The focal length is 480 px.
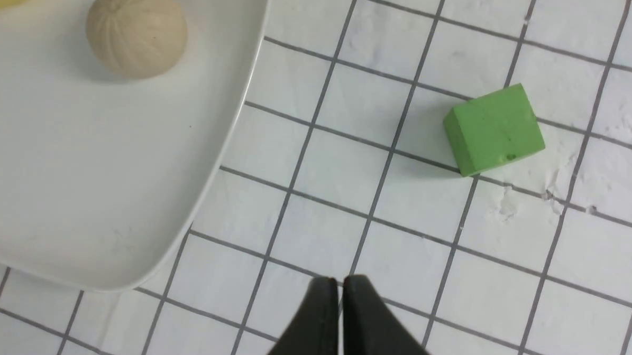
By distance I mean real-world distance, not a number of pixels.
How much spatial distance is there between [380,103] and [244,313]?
13.9cm

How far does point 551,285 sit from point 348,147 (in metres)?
0.127

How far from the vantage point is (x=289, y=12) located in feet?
0.923

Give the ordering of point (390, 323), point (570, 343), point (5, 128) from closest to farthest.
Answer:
point (390, 323) → point (570, 343) → point (5, 128)

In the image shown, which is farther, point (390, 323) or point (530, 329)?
point (530, 329)

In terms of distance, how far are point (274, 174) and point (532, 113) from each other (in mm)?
134

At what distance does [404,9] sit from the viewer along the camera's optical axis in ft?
0.901

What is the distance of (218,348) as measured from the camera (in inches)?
10.26

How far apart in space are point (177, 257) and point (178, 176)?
0.151ft

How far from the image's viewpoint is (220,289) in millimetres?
263

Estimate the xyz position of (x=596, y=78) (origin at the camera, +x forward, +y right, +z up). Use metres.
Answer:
(0.260, 0.149, 0.053)

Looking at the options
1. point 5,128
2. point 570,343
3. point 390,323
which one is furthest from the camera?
point 5,128

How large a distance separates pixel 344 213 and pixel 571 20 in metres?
0.162

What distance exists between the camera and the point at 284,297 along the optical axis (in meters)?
0.260

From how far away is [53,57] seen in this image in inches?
11.36

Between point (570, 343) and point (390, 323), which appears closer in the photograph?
point (390, 323)

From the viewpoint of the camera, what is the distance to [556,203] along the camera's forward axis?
0.253m

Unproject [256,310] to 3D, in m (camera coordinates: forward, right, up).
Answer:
(0.261, -0.033, -0.073)

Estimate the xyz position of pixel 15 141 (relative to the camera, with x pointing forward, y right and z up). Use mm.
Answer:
(285, -180, 21)

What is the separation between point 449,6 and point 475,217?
0.119m

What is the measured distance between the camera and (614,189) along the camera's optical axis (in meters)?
0.252

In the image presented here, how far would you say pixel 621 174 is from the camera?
252 millimetres
